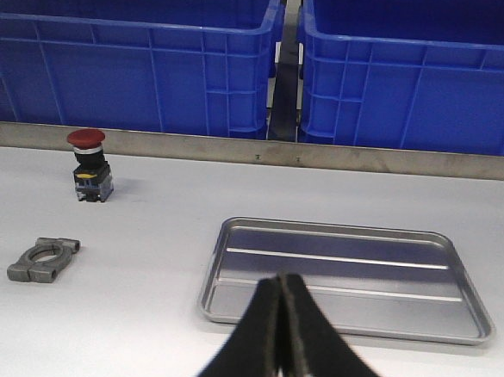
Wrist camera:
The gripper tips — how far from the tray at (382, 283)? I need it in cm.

28.0 centimeters

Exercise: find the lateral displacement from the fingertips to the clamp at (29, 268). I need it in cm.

20.5 centimeters left

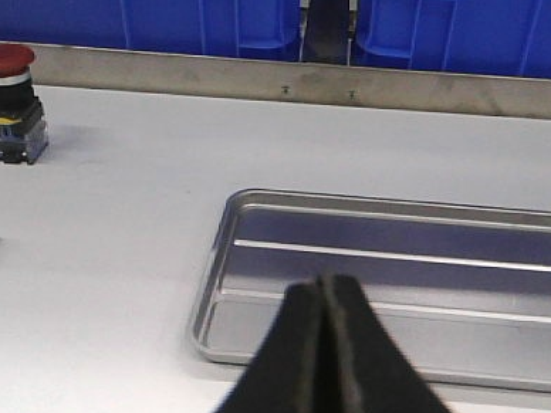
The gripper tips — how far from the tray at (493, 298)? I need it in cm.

28.2 centimeters

